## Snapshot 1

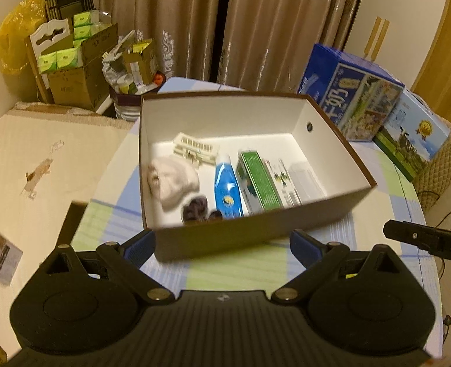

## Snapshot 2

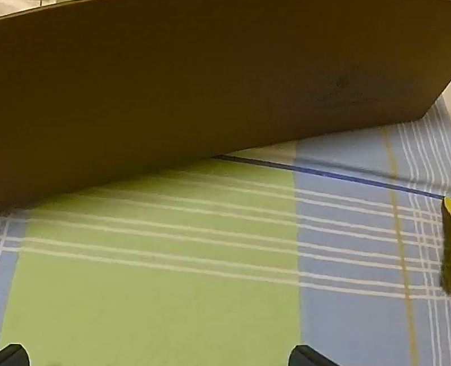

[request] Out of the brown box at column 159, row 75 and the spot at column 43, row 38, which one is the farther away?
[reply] brown box at column 159, row 75
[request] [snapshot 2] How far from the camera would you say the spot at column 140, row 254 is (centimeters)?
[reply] 20.6
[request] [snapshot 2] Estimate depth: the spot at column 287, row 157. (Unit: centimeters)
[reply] 25.8
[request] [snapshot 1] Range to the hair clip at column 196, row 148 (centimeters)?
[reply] 39.6
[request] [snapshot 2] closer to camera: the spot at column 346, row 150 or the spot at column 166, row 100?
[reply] spot at column 166, row 100
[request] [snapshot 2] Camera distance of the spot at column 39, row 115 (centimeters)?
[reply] 15.7
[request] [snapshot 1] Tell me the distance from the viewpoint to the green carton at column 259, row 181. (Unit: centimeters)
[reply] 33.3
